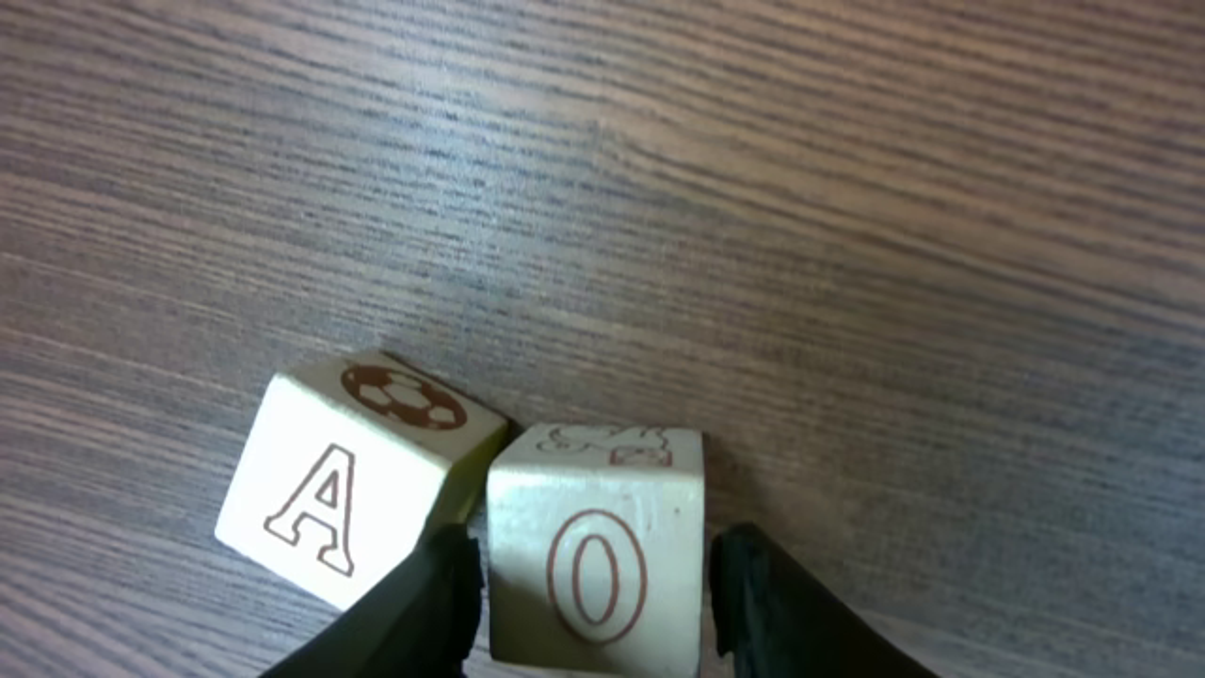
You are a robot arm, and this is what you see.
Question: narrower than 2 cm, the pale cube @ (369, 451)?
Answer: Nope.

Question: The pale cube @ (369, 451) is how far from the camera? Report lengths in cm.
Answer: 9 cm.

